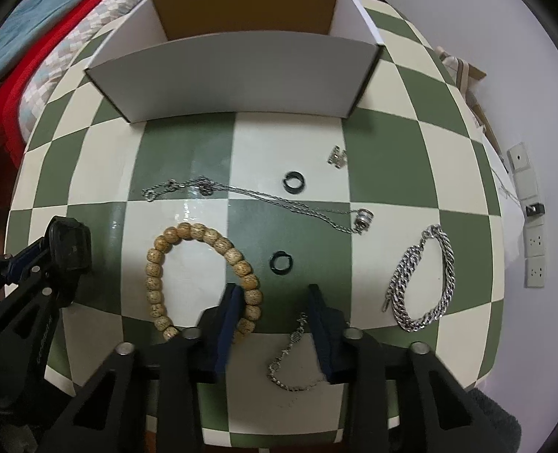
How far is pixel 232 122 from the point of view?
0.136 m

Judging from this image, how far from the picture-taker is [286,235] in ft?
0.406

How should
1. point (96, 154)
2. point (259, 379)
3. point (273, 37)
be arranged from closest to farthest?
1. point (273, 37)
2. point (259, 379)
3. point (96, 154)

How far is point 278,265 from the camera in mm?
120

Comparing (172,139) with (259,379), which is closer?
(259,379)

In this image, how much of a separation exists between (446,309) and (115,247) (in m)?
0.226

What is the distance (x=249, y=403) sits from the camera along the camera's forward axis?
104 millimetres

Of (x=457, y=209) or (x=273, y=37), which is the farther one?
(x=457, y=209)

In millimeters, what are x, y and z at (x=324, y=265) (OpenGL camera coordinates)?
(25, -21, -121)

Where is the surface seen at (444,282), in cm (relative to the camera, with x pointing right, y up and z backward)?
(11.4, -3.7, -12.2)

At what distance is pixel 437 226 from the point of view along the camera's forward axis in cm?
12.9

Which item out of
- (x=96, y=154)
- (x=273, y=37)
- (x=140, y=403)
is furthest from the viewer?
(x=96, y=154)

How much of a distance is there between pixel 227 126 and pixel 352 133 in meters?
0.083

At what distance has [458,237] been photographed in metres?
0.128

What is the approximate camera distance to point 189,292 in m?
0.115

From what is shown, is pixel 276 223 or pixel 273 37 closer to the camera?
pixel 273 37

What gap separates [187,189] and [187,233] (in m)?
0.028

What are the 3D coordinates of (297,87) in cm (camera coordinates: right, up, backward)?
(1.1, 8.1, -11.4)

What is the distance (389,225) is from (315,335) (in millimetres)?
81

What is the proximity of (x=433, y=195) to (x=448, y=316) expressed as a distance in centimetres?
8.7

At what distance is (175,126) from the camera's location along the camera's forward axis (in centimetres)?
13.5

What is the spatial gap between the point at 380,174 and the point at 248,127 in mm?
90

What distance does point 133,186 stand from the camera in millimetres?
126
